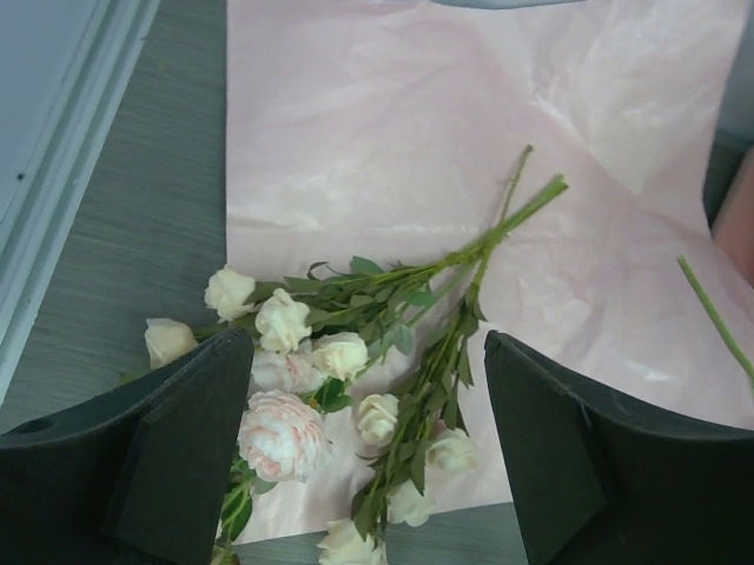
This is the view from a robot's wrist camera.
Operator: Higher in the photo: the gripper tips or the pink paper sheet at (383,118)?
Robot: In the photo, the pink paper sheet at (383,118) appears higher than the gripper tips.
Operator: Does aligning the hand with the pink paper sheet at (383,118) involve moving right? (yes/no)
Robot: Yes
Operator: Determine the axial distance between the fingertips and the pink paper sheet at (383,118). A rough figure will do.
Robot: Roughly 14 inches ahead of the tips.
